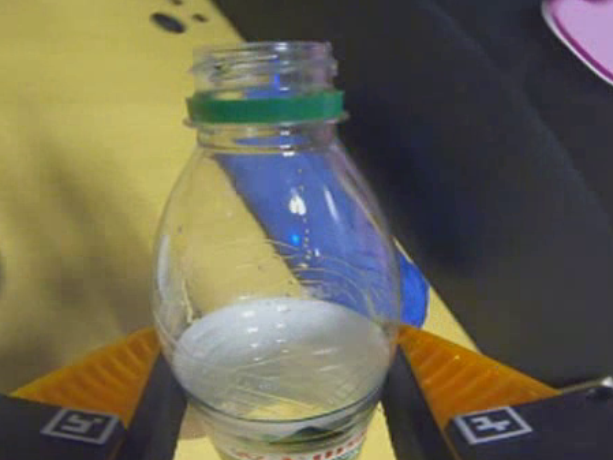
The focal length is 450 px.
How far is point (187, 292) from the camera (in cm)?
9.6
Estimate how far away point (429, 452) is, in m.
0.075
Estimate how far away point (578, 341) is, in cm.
35.4
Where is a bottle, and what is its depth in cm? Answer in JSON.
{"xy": [277, 268], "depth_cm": 9.1}
